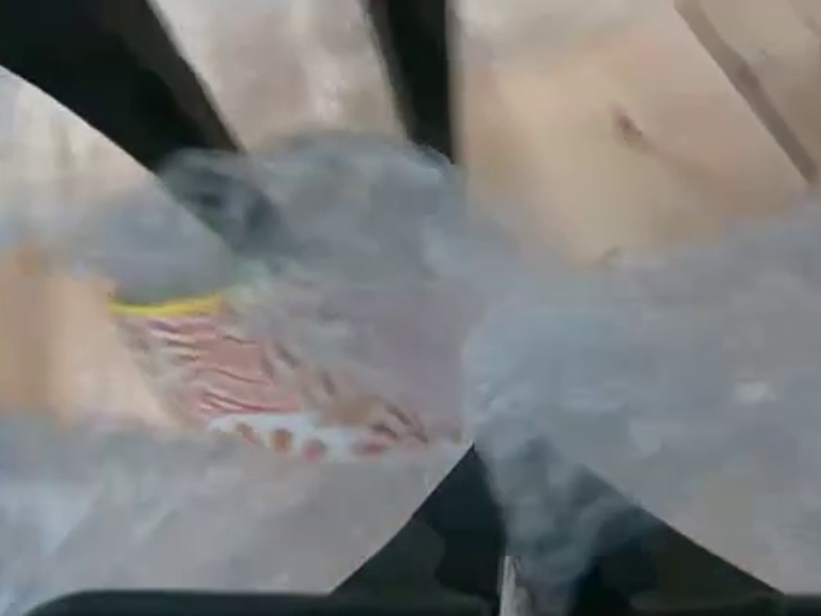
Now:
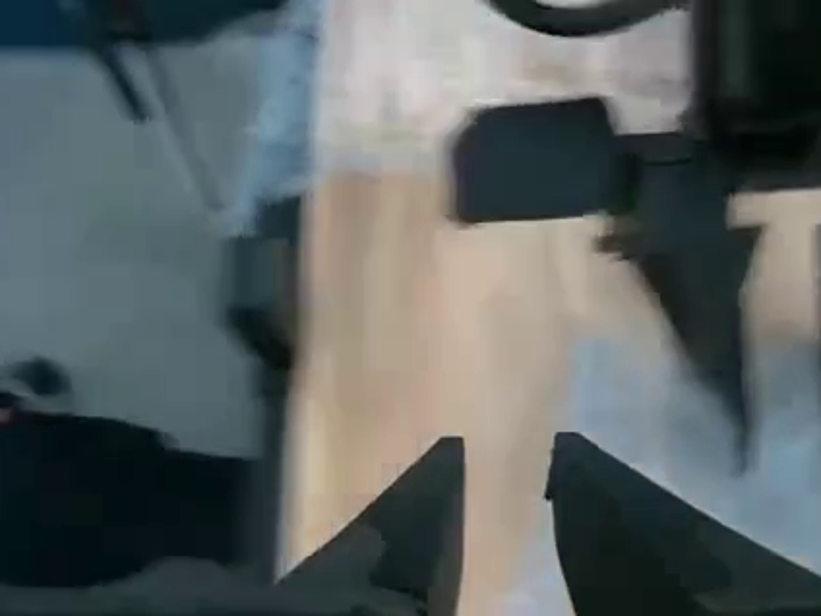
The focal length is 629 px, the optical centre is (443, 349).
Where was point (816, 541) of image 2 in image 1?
hidden
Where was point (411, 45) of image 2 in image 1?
hidden
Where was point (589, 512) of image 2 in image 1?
on the gripper
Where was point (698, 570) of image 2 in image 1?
on the gripper
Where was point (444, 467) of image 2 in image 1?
on the gripper
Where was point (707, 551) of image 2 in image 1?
on the gripper
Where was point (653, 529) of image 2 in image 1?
on the gripper
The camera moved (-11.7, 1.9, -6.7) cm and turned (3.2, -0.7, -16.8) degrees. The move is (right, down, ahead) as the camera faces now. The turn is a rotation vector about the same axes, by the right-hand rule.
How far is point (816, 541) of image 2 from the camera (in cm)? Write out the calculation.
Match in image 1: hidden, so can't triangulate
Depth by eye ≈ 25.4 cm
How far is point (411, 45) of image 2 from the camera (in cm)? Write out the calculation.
Match in image 1: hidden, so can't triangulate
Depth by eye ≈ 44.7 cm
